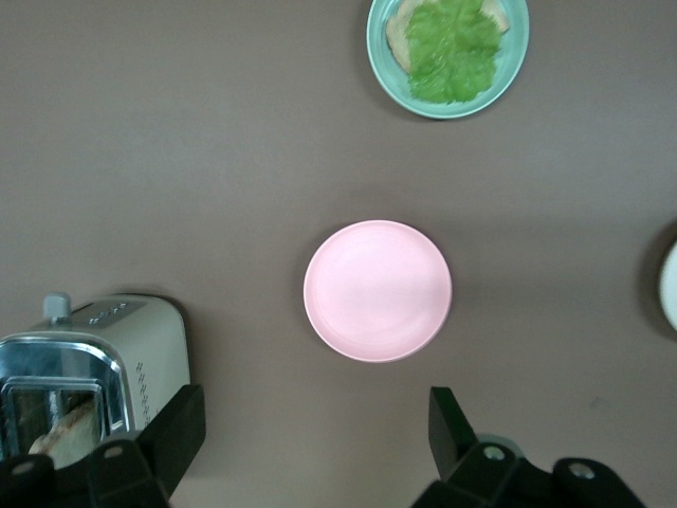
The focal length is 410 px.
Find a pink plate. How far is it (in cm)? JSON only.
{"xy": [377, 286], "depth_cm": 58.0}
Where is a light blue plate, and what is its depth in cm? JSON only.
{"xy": [391, 76], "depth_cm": 51.9}
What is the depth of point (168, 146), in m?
0.551
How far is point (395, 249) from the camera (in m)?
0.570
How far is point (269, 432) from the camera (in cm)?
62.2
